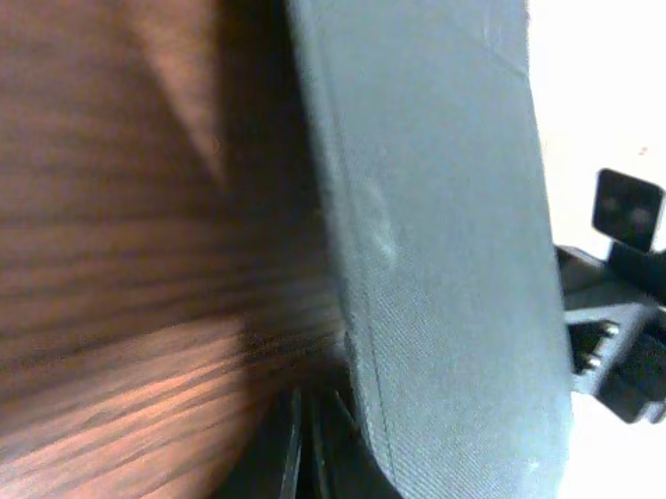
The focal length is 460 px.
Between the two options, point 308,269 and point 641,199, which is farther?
point 641,199

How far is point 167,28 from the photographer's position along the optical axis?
8.1 centimetres

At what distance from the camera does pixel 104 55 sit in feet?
0.24

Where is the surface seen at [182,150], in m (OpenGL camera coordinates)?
(-0.031, 0.020, -0.090)

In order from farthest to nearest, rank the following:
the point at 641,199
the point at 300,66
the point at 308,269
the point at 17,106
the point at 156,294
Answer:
1. the point at 641,199
2. the point at 308,269
3. the point at 300,66
4. the point at 156,294
5. the point at 17,106

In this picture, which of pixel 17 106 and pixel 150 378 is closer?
pixel 17 106

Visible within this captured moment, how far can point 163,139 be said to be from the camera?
86mm

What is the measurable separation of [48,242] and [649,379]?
11.32 inches

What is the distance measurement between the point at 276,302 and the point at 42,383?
2.54 inches

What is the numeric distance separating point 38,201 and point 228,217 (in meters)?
0.04

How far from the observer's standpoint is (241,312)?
118 millimetres

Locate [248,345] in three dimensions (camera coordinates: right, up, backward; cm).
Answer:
(-2.3, -2.7, -12.4)

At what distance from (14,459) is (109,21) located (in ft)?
0.25

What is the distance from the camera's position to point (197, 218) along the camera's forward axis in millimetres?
98

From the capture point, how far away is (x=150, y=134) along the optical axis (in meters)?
0.08

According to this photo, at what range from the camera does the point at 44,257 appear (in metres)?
0.07

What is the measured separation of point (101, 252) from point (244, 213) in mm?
38

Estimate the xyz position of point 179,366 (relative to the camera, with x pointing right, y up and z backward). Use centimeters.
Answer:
(-3.6, -2.7, -10.4)

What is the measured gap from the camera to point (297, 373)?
149 mm

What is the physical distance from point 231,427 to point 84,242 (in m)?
0.07

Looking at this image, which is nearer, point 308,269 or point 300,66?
point 300,66

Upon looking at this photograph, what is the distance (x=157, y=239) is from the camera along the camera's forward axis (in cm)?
9.0

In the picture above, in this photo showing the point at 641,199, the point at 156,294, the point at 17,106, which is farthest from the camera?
the point at 641,199
